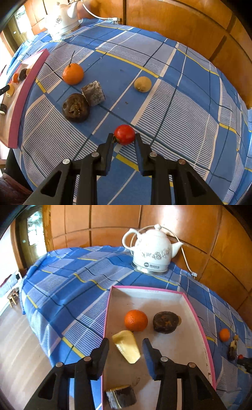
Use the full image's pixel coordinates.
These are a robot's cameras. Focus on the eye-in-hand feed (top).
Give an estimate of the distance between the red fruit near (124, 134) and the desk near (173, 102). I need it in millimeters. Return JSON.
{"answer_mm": 104}
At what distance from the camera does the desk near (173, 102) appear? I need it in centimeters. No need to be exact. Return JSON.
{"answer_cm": 15}
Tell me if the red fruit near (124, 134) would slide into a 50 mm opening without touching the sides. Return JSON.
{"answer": true}
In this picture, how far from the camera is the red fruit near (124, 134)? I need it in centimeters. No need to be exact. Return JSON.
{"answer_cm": 11}
